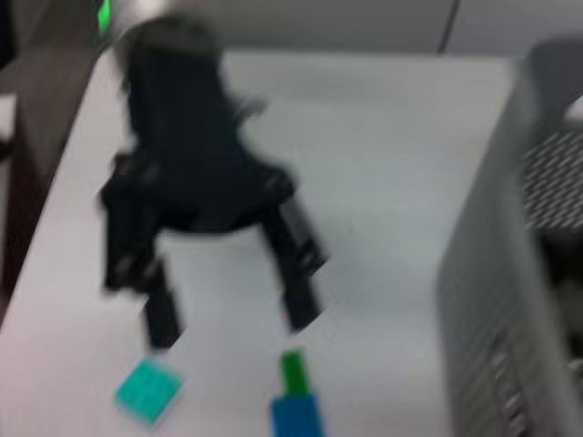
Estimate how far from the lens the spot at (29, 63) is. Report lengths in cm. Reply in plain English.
Relative to the camera, the spot at (29, 63) sits at a depth of 169.5 cm.
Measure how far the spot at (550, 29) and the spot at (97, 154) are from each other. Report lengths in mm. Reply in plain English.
Going straight from the spot at (550, 29) to the spot at (97, 154) covers 587 mm.
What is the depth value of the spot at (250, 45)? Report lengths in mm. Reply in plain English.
The z-distance from the camera to the spot at (250, 45) is 773 mm.
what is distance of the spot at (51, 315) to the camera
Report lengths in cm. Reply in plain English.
The spot at (51, 315) has a depth from the camera of 39.5 cm.
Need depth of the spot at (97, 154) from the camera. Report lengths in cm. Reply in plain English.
The z-distance from the camera to the spot at (97, 154) is 50.1 cm.
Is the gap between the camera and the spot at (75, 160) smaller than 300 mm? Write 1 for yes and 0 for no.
0
